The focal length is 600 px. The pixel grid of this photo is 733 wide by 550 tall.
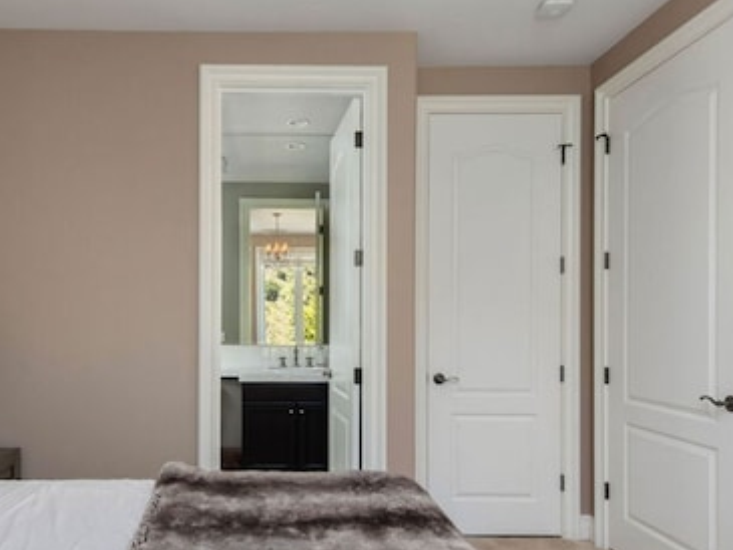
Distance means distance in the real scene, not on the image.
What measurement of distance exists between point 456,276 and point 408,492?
1957 mm

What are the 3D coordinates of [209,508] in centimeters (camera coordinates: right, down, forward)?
(-42, 62, 149)

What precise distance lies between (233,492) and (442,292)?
2099 mm

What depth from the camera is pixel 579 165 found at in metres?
3.66

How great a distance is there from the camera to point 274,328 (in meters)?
4.87

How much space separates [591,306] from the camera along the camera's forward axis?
3572mm

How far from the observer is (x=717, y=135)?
2.74 m

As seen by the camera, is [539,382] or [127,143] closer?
[127,143]

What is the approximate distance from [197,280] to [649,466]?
2.37 metres

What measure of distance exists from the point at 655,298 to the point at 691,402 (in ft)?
1.67

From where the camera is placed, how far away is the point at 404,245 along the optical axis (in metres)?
3.04

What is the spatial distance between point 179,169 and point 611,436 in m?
2.66

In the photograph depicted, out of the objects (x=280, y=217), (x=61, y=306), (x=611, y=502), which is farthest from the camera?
(x=280, y=217)

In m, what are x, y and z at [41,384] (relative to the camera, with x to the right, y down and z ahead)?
(-1.62, 0.54, 2.73)

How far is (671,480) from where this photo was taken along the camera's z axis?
2.90 m

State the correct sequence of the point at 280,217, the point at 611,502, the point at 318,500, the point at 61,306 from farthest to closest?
1. the point at 280,217
2. the point at 611,502
3. the point at 61,306
4. the point at 318,500

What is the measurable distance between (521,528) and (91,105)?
129 inches

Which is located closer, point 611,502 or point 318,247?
point 611,502

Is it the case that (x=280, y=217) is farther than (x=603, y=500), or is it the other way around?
(x=280, y=217)

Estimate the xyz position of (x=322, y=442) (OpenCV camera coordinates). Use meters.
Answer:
(-0.34, 1.25, 4.37)

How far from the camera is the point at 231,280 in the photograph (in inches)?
191

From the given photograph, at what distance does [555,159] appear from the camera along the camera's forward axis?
3673 mm

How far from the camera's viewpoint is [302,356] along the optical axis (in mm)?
4860
